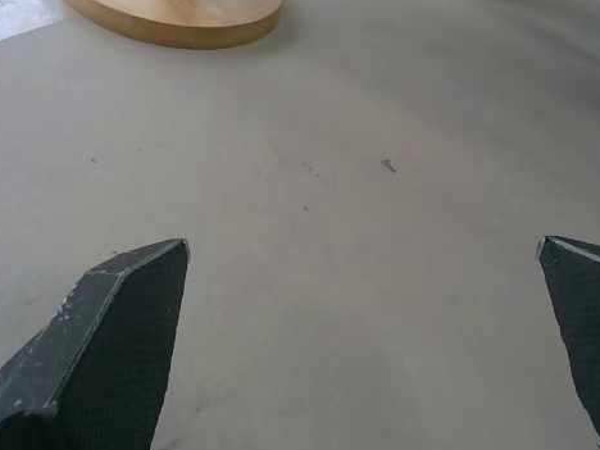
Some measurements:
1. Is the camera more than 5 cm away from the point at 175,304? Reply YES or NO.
YES.
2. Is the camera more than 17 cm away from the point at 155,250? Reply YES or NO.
NO.
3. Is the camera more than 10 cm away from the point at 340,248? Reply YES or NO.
YES.
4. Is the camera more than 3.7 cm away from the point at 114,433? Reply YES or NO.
YES.
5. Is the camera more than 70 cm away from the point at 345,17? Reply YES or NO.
NO.
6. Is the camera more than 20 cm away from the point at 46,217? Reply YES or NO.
NO.
